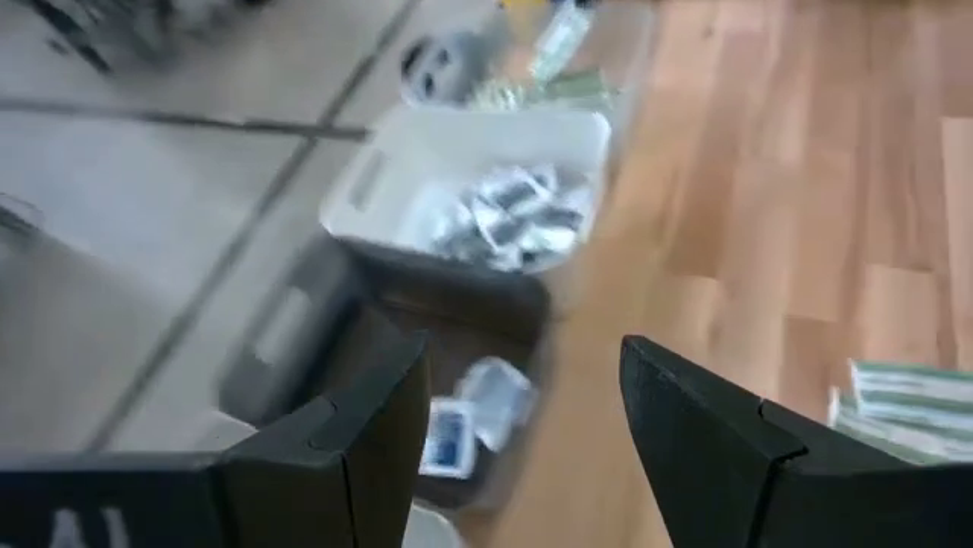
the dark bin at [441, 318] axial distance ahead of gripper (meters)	0.260
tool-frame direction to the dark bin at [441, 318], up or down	down
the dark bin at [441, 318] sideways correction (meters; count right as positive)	-0.049
